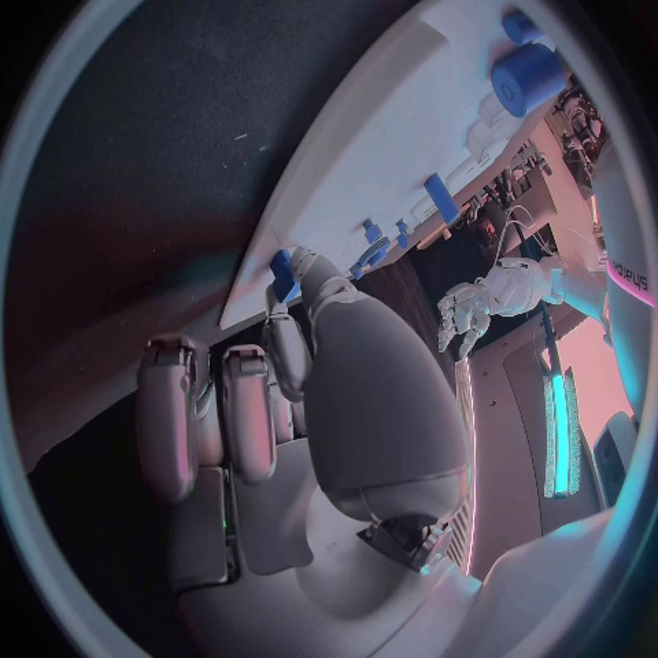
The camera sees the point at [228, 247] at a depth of 95 mm.
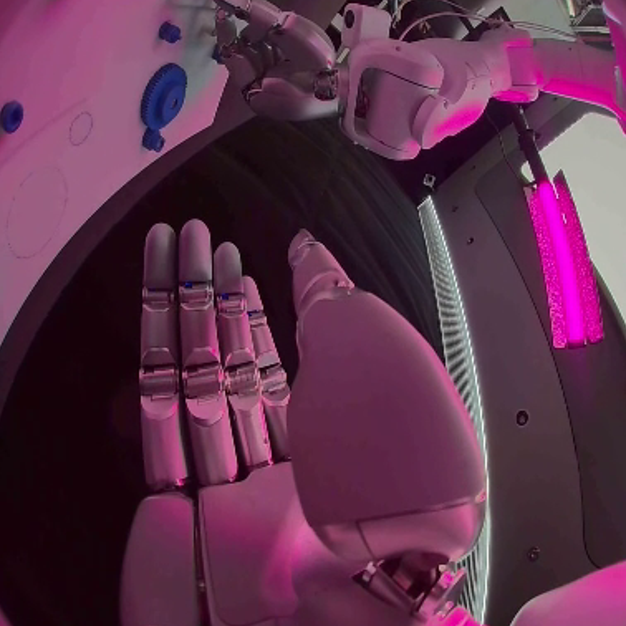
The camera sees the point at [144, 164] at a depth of 222 mm.
